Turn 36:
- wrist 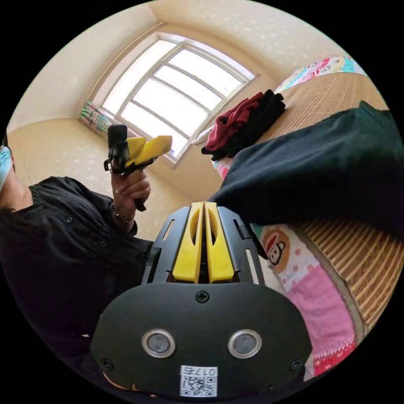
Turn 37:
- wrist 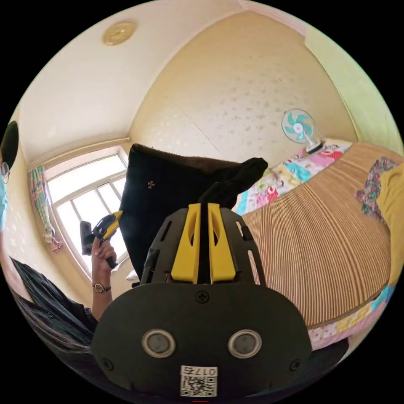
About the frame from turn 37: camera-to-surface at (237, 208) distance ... 42.9 inches
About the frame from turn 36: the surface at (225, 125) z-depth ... 15.3 inches
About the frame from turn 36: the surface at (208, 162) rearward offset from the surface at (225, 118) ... 42.1 inches
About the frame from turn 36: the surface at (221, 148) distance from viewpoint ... 19.4 inches
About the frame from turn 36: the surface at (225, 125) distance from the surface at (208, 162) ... 43.5 inches
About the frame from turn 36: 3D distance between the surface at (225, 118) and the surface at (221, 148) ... 5.3 inches
